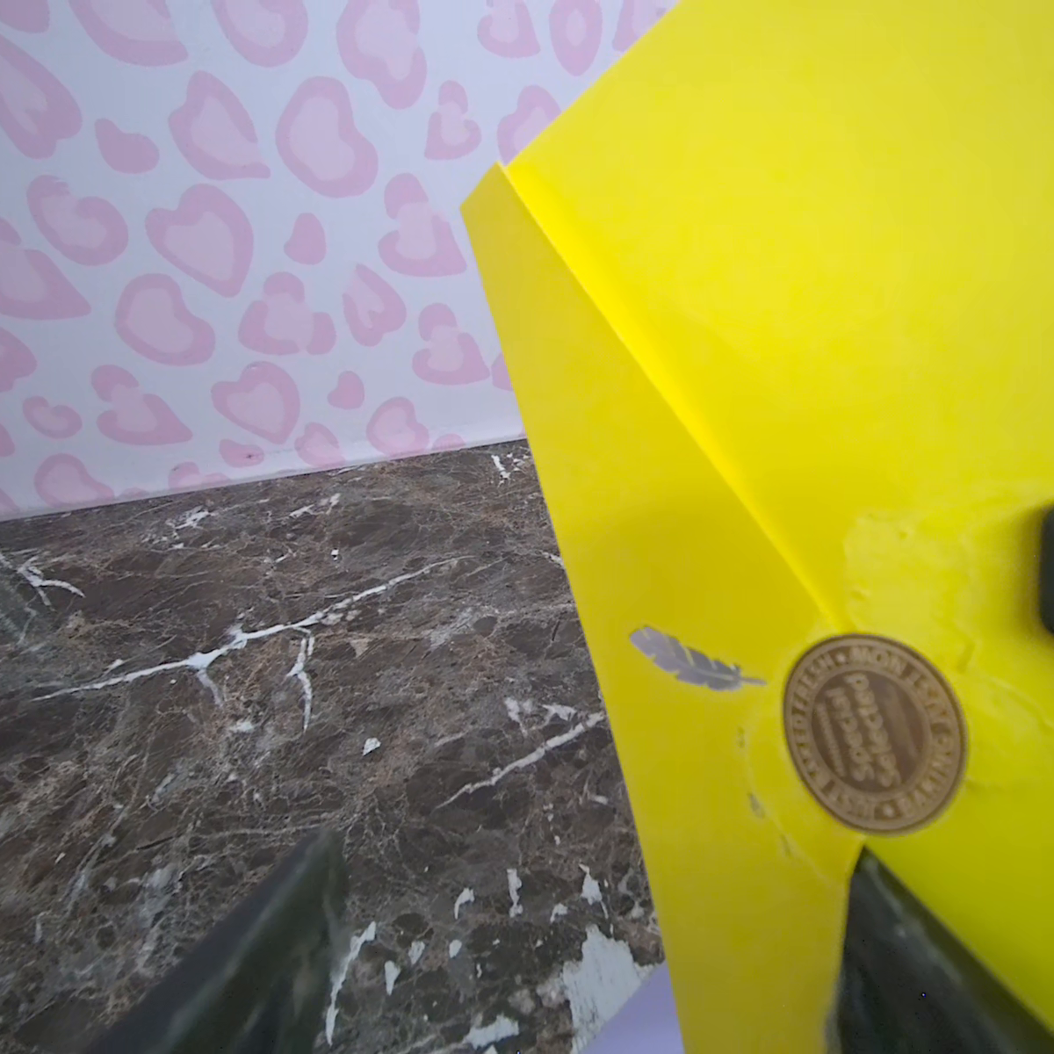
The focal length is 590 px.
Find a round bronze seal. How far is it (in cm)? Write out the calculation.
Pixel: (876, 730)
Edge pixels: (875, 636), (875, 832)
Apparent size = 832 − 636 = 196 px
True size ≈ 2.2 cm
Depth = focal length × true size / apparent size = 590 × 2.2 / 196 = 6.6 cm
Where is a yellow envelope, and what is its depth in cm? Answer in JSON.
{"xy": [905, 269], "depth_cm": 7.0}
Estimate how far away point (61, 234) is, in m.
0.43
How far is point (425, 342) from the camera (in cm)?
53.3
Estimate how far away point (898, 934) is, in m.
0.07
